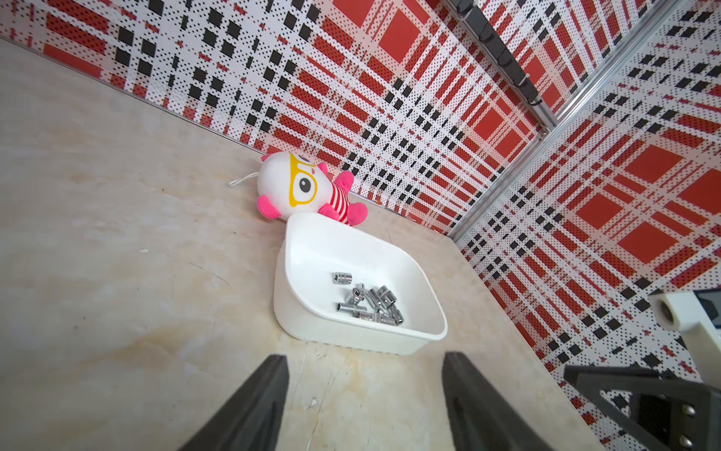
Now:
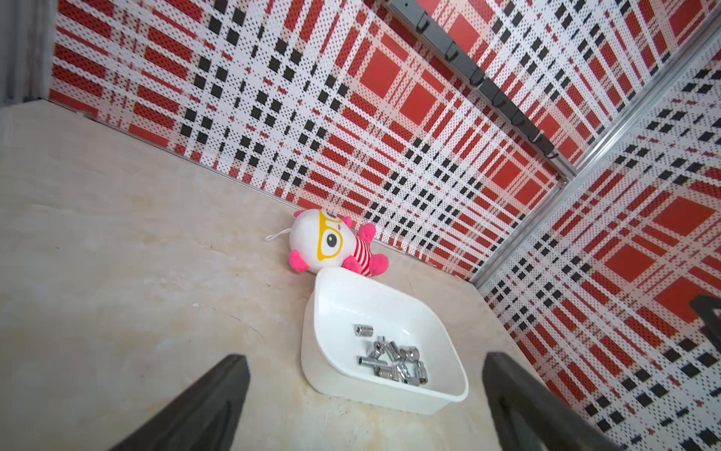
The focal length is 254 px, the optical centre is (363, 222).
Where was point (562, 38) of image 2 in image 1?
out of view
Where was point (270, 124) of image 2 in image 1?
[229, 54]
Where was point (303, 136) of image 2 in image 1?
[269, 71]
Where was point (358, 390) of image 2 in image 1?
[335, 333]
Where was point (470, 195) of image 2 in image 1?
[451, 146]
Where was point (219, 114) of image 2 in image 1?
[163, 37]
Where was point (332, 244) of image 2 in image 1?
[306, 189]
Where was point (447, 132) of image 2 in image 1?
[430, 73]
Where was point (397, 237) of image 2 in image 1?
[376, 191]
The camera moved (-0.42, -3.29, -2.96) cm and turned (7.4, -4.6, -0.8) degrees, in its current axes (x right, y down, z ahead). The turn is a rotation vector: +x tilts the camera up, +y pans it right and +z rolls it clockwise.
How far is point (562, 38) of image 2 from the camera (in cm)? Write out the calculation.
In image 1: out of view, so can't triangulate
Depth by eye ≈ 60.4 cm
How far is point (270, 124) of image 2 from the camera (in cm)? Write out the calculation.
In image 1: (229, 54)
Lens distortion: small, but non-square pixels can throw off triangulation
Depth by eye ≈ 57.2 cm
